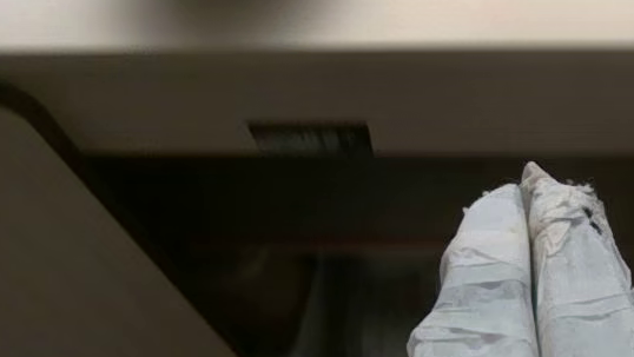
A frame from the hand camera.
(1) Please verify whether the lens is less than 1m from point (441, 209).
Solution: yes
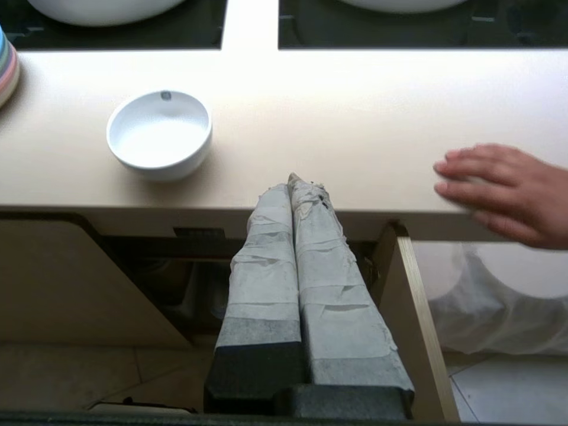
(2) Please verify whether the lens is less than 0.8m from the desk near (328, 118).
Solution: yes
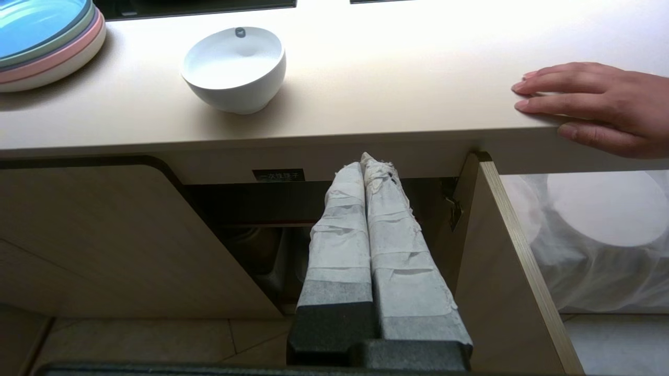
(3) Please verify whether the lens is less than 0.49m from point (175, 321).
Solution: no
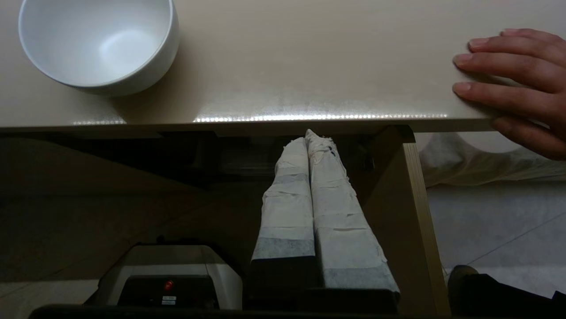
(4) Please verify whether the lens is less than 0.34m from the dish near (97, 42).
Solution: yes
